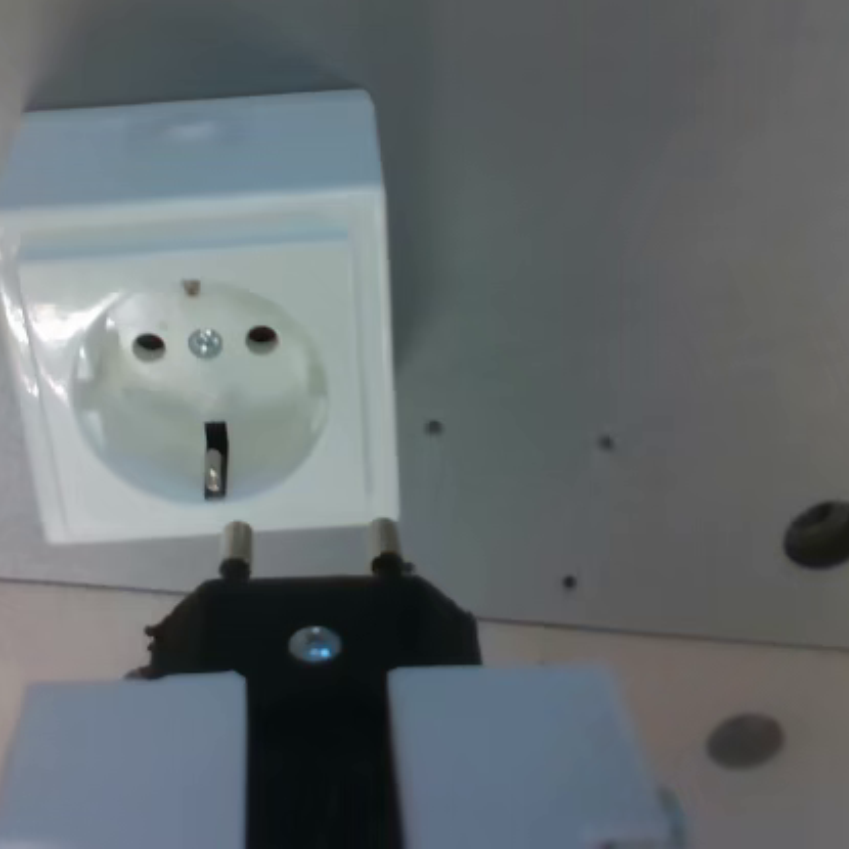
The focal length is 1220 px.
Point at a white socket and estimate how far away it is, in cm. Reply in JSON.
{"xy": [189, 250], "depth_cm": 18.4}
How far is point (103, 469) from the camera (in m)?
0.201
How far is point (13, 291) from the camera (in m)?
0.186
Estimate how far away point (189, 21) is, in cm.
21.8
